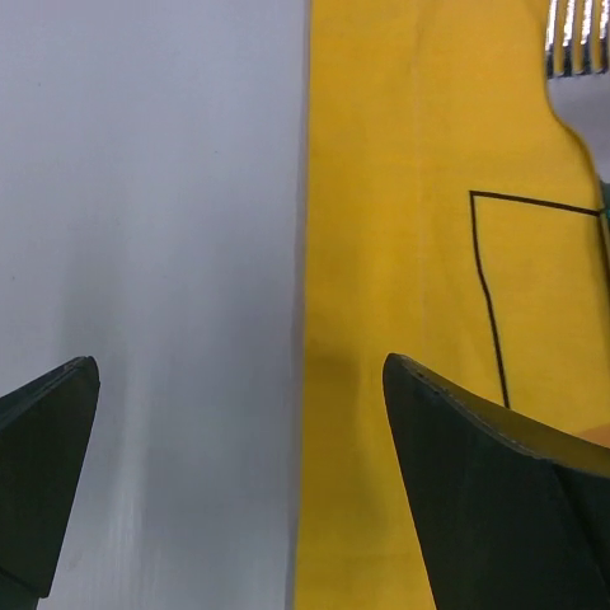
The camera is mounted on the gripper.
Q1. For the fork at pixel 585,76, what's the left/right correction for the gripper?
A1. 5.1 in right

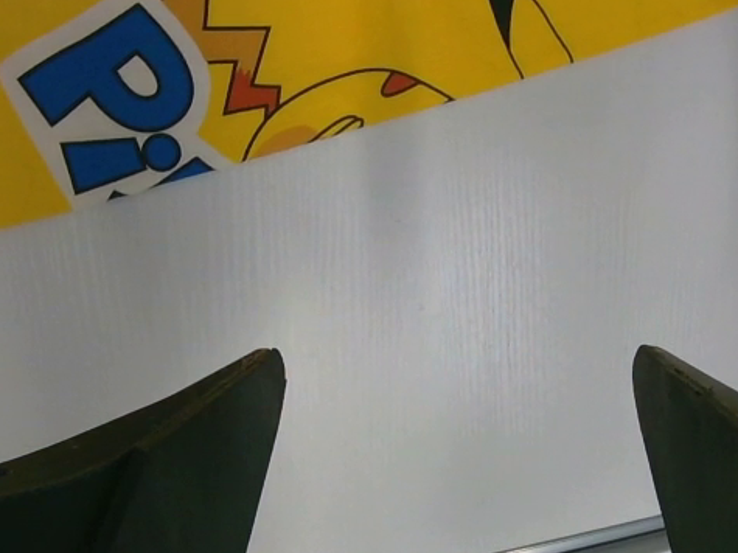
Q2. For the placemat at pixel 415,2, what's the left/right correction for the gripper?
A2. 0.9 in left

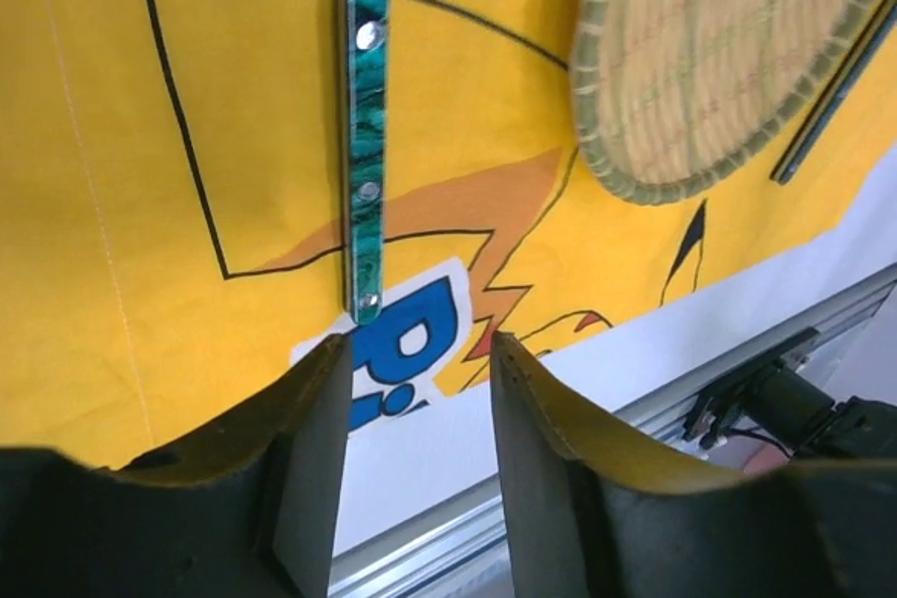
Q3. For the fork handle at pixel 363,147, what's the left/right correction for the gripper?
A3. 0.6 in left

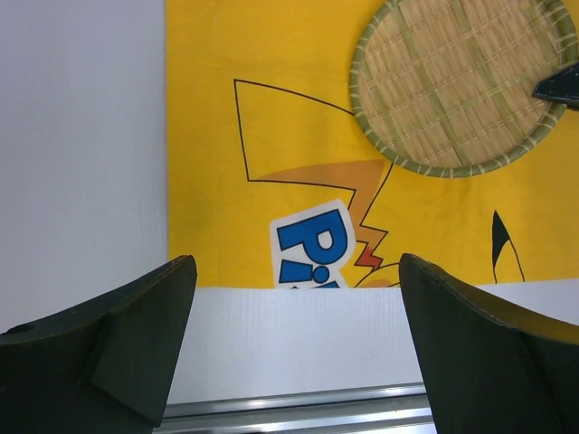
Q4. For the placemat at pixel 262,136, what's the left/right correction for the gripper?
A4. 1.2 in left

